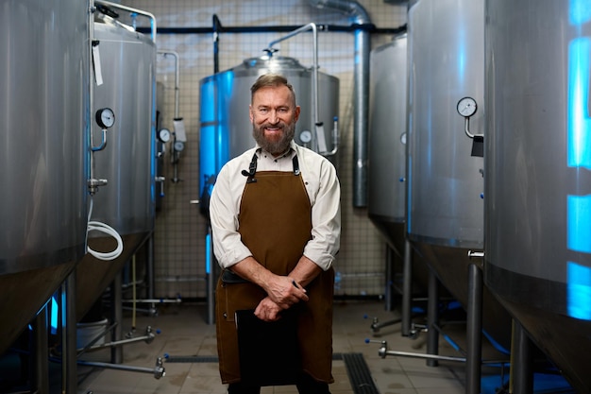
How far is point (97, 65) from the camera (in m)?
2.31
